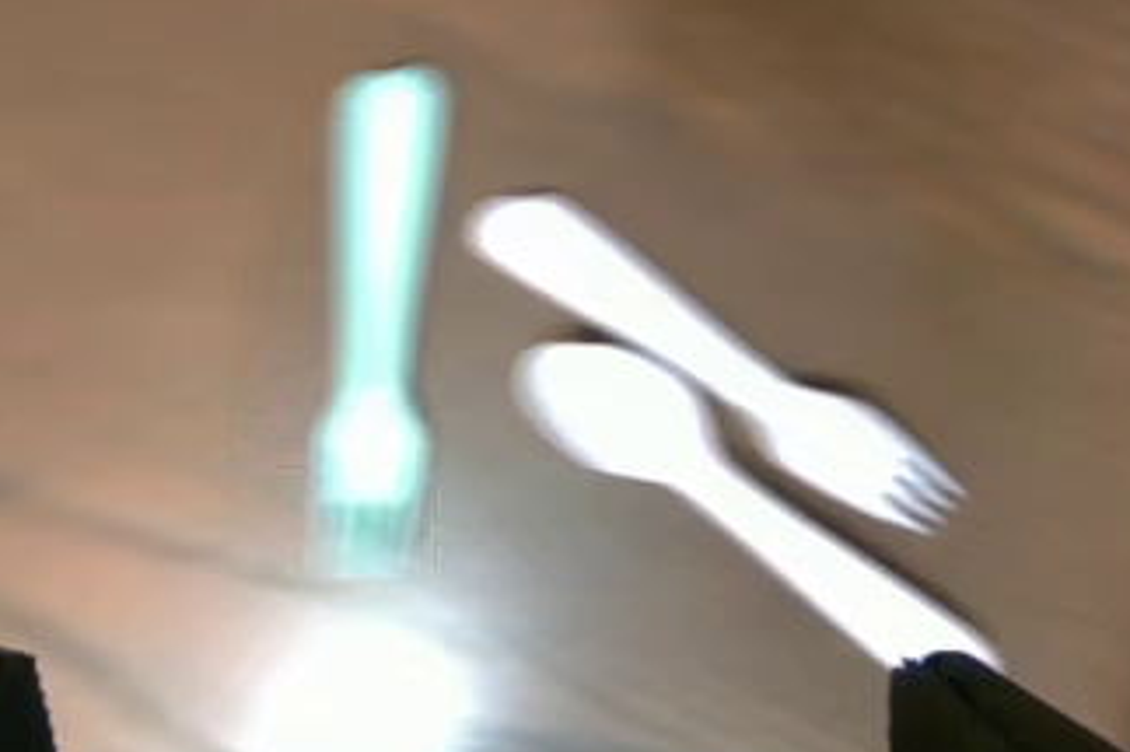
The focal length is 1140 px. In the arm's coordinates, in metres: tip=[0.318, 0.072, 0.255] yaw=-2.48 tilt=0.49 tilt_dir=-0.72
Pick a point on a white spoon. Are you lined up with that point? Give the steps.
White spoon: at (610, 407)
Spot straight below the gripper: (534, 441)
Offset right in the image ~ 0.023 m
Offset up in the image ~ 0.012 m
Image right, in the arm's axes = (cos(yaw), sin(yaw)) = (cos(-2.48), sin(-2.48)) = (-0.789, -0.614)
Image up, in the arm's axes = (-sin(yaw), cos(yaw)) = (0.614, -0.789)
Move = offset right * image right + offset up * image up = 0.023 * (-0.789, -0.614) + 0.012 * (0.614, -0.789) = (-0.011, -0.024) m
New position = tip + move = (0.318, 0.072) + (-0.011, -0.024) = (0.307, 0.048) m
Length of the move = sqrt((-0.011)**2 + (-0.024)**2) = 0.026 m
Lined up (within 0.02 m)? 0.026 >= 0.02, so no
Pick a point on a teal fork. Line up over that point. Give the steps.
Teal fork: at (393, 103)
Spot straight below the gripper: (534, 441)
Offset right in the image ~ -0.045 m
Offset up in the image ~ 0.108 m
Image right, in the arm's axes = (cos(yaw), sin(yaw)) = (cos(-2.48), sin(-2.48)) = (-0.789, -0.614)
Image up, in the arm's axes = (-sin(yaw), cos(yaw)) = (0.614, -0.789)
Move = offset right * image right + offset up * image up = -0.045 * (-0.789, -0.614) + 0.108 * (0.614, -0.789) = (0.102, -0.058) m
New position = tip + move = (0.318, 0.072) + (0.102, -0.058) = (0.420, 0.014) m
Length of the move = sqrt(0.102**2 + (-0.058)**2) = 0.117 m
Already lined up (within 0.02 m)? 0.117 >= 0.02, so no
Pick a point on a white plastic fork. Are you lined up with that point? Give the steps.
White plastic fork: at (837, 442)
Spot straight below the gripper: (534, 441)
Offset right in the image ~ 0.094 m
Offset up in the image ~ 0.002 m
Image right, in the arm's axes = (cos(yaw), sin(yaw)) = (cos(-2.48), sin(-2.48)) = (-0.789, -0.614)
Image up, in the arm's axes = (-sin(yaw), cos(yaw)) = (0.614, -0.789)
Move = offset right * image right + offset up * image up = 0.094 * (-0.789, -0.614) + 0.002 * (0.614, -0.789) = (-0.073, -0.059) m
New position = tip + move = (0.318, 0.072) + (-0.073, -0.059) = (0.245, 0.013) m
Length of the move = sqrt((-0.073)**2 + (-0.059)**2) = 0.094 m
Lined up (within 0.02 m)? 0.094 >= 0.02, so no
